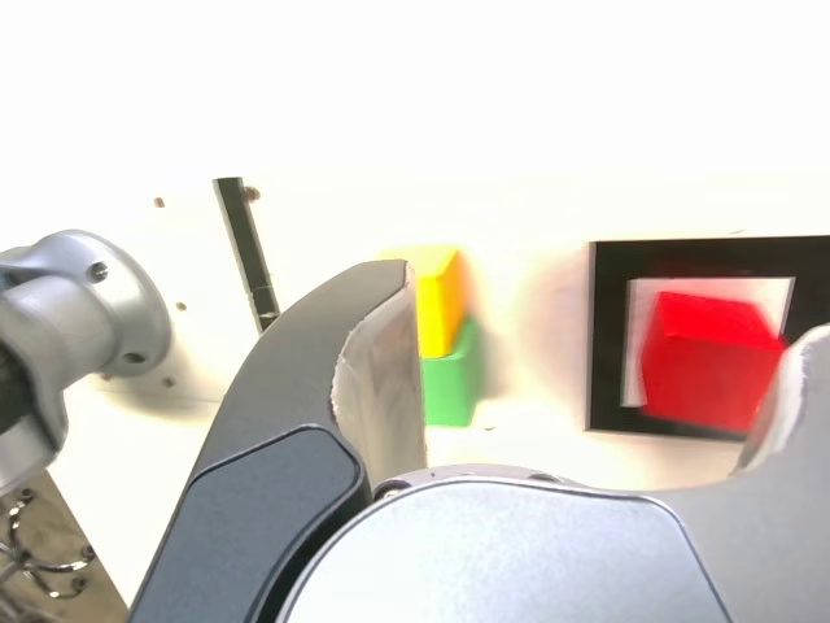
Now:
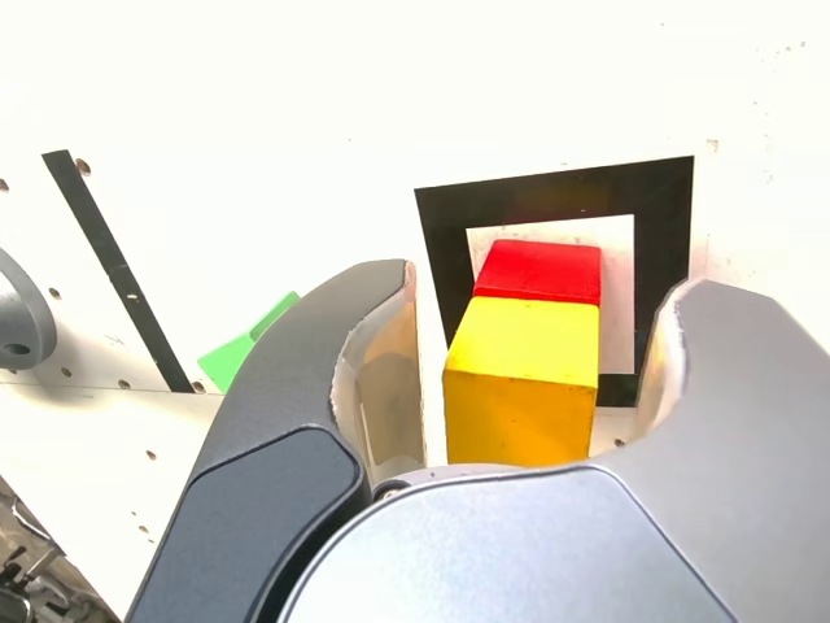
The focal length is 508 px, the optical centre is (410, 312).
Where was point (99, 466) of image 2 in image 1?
[174, 476]
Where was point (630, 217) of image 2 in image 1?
[791, 280]
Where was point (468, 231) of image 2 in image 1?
[632, 281]
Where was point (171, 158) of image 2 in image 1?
[350, 194]
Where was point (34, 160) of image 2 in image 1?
[201, 183]
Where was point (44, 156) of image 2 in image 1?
[217, 180]
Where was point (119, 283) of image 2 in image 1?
[260, 302]
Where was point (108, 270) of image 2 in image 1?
[252, 289]
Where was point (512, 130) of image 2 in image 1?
[695, 200]
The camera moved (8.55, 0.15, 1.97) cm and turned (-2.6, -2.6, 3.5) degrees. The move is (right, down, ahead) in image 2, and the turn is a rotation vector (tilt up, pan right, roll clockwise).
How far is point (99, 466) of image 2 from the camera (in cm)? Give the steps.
In image 1: (174, 476)
Lens distortion: small
With the camera's turn undone = (174, 476) rotated by (2.6, 2.6, -3.5) degrees = (214, 461)
Disparity in x = 214 - 99 = 115 px
Pixels from centre = 214 - 410 = -196 px
Depth = (focal length · move right - pixels from centre · move ahead) / disparity = (508 · 8.55 - (-196) · 1.97) / 115 = (4343.4 - (-386.12)) / 115 = 4729.52 / 115 = 41.1 cm
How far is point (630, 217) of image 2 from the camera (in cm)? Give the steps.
In image 1: (791, 280)
Lens distortion: small
With the camera's turn undone = (791, 280) rotated by (2.6, 2.6, -3.5) degrees = (827, 230)
Disparity in x = 827 - 630 = 197 px
Pixels from centre = 827 - 410 = 417 px
Depth = (focal length · move right - pixels from centre · move ahead) / disparity = (508 · 8.55 - 417 · 1.97) / 197 = (4343.4 - 821.49) / 197 = 3521.91 / 197 = 17.9 cm
